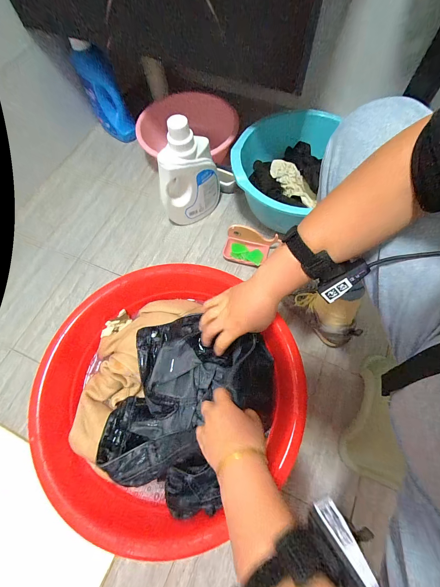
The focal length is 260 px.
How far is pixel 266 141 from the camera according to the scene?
0.740 meters

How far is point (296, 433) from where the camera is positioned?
415 millimetres

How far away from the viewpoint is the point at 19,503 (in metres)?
0.701

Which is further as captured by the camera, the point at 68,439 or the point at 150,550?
the point at 68,439

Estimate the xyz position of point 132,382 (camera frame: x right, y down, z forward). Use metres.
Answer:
(-0.171, 0.174, 0.504)

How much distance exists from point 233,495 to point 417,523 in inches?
7.95

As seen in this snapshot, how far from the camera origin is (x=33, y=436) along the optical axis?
432mm

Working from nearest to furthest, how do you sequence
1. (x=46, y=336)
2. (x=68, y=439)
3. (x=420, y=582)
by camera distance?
(x=420, y=582), (x=68, y=439), (x=46, y=336)

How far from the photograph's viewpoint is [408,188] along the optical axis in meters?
0.254

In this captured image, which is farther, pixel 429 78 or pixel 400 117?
pixel 429 78

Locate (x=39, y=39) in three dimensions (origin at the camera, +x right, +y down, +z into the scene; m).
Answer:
(-0.477, -0.673, 0.709)

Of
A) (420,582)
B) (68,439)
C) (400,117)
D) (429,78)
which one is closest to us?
(420,582)

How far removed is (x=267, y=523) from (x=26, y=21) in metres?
1.133

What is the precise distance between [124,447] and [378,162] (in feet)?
1.827

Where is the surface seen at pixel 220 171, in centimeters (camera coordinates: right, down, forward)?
(0.3, -36.5, 78.3)

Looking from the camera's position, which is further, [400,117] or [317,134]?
[317,134]

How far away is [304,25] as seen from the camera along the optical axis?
0.669 m

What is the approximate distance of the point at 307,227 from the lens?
32.0 centimetres

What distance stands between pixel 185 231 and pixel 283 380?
1.725ft

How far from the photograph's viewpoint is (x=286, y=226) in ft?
2.447

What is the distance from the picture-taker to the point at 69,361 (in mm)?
515

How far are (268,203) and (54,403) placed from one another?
614 mm

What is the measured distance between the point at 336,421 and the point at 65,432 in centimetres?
55.8
